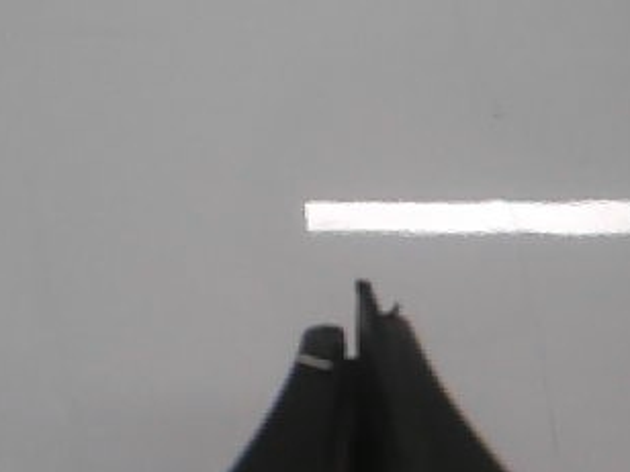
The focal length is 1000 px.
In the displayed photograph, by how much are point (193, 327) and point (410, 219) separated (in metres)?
0.088

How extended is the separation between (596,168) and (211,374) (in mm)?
158

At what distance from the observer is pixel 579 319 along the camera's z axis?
0.361 meters

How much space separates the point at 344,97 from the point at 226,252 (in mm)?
73

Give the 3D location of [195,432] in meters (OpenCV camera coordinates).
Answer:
(-0.042, 0.069, 0.370)

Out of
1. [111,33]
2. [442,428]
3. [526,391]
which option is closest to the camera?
[442,428]

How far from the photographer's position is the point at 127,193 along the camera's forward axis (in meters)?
0.379

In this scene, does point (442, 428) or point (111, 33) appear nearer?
point (442, 428)

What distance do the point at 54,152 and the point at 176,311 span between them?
3.03 inches

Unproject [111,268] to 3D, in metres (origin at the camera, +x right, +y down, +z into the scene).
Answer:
(-0.075, 0.012, 0.377)

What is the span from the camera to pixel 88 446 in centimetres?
37.3

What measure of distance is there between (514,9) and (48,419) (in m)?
0.228

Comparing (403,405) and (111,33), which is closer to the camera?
(403,405)

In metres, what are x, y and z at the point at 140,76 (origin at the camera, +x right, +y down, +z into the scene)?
(-0.067, -0.061, 0.383)

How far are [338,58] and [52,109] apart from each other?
0.111m

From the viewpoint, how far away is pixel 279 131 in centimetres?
37.7

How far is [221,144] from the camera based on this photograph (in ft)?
1.241

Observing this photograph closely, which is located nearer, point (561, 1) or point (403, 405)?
point (403, 405)

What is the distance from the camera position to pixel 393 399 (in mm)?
95

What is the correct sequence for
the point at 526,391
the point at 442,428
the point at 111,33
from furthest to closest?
the point at 111,33 → the point at 526,391 → the point at 442,428

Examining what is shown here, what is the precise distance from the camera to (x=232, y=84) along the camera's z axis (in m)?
0.380

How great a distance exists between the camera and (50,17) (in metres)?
0.388

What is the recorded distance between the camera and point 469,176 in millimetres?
369
